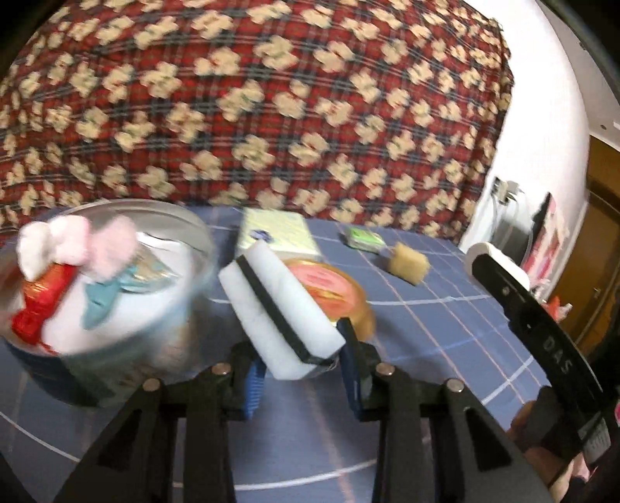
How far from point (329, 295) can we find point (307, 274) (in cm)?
3.4

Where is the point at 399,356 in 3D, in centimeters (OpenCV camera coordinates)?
(10.4, 9.9, 22.7)

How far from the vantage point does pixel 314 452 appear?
0.418 ft

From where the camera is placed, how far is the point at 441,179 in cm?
57.2

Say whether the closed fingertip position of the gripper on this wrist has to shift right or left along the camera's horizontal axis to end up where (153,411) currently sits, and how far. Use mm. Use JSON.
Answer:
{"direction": "left", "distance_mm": 45}

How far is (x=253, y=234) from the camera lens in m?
0.279

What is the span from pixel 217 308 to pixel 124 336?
0.339ft

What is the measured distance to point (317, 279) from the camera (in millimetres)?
226

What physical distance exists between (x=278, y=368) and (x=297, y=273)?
15.0cm

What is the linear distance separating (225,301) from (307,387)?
0.419 ft

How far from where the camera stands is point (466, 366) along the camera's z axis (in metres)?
0.225

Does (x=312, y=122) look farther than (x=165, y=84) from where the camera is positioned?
Yes

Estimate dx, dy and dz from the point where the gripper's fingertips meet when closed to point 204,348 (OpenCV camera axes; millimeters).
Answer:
(-86, 38, 56)

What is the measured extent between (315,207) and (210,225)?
247 mm

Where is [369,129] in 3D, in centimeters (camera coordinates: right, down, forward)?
(14.4, -29.6, 44.4)

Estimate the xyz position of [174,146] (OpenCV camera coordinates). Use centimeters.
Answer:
(-23.6, -21.7, 34.9)

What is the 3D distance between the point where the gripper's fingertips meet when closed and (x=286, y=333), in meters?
0.049

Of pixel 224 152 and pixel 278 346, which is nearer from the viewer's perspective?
pixel 278 346

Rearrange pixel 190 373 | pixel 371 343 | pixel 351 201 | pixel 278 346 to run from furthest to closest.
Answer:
pixel 351 201 > pixel 371 343 > pixel 190 373 > pixel 278 346

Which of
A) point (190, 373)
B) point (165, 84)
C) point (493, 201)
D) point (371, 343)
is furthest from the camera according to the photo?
point (493, 201)

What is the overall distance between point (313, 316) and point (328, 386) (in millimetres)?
128

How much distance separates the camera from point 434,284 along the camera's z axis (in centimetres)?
39.9

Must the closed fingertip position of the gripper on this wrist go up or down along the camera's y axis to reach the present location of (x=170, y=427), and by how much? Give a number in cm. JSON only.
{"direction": "down", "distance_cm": 1.9}

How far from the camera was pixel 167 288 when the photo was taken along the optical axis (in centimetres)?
21.8

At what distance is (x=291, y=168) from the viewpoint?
0.455 meters

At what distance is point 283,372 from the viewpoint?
0.258ft
